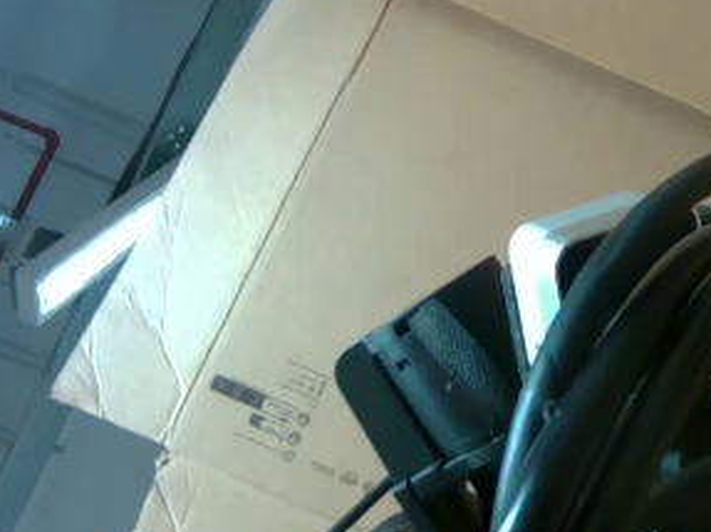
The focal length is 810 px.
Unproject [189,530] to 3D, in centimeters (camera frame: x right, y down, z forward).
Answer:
(-18.6, 30.7, 96.7)

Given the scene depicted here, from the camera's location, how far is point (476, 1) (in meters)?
0.90

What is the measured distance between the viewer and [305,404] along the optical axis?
973 mm

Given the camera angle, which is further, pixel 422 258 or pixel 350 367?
pixel 422 258

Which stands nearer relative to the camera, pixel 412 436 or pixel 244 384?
pixel 412 436

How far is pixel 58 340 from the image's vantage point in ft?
11.94

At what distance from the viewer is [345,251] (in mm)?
1002

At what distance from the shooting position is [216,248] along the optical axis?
40.39 inches

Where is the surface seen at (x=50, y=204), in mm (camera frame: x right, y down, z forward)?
(-1223, -247, 3664)

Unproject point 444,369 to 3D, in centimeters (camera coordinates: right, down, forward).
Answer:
(2.9, 3.4, 25.8)

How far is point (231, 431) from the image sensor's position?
97.7cm

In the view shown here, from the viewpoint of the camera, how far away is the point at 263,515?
949 mm

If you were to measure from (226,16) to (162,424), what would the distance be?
9.861ft

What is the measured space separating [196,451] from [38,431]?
9.594ft

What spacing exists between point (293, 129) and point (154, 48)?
291.9 cm

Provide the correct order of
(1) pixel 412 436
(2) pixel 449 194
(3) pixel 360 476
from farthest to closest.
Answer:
(2) pixel 449 194 > (3) pixel 360 476 > (1) pixel 412 436

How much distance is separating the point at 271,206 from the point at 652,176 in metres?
0.47

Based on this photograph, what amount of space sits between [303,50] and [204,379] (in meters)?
0.42

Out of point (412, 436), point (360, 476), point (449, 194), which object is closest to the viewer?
point (412, 436)

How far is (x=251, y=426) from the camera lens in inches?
38.35

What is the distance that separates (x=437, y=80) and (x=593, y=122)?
20.5 cm

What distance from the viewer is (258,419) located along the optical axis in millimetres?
974
